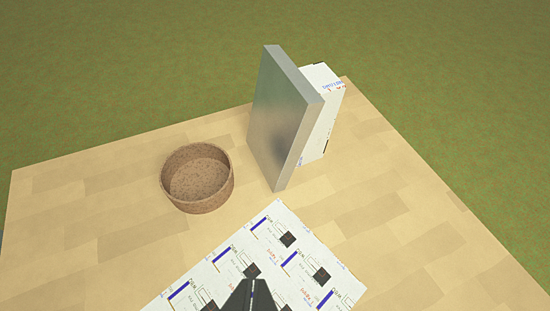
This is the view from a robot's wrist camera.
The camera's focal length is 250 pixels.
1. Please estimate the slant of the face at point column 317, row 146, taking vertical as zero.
Around 0°
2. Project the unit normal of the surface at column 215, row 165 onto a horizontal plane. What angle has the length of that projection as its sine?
Around 0°
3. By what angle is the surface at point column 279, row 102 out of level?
Around 79°
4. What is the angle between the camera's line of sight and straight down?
Around 35°
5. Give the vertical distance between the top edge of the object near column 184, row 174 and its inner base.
Around 48 mm
